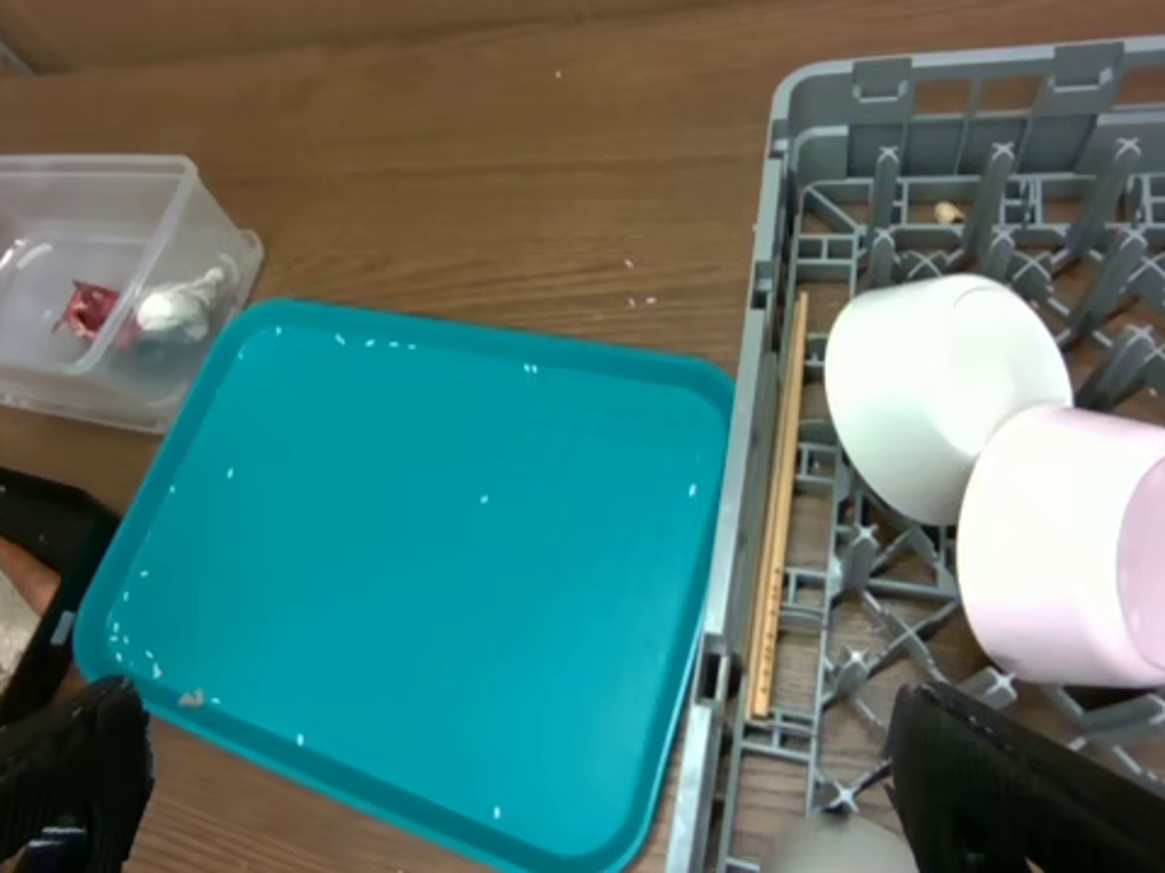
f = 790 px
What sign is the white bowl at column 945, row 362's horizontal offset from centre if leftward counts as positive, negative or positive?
negative
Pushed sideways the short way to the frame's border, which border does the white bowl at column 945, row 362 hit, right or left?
right
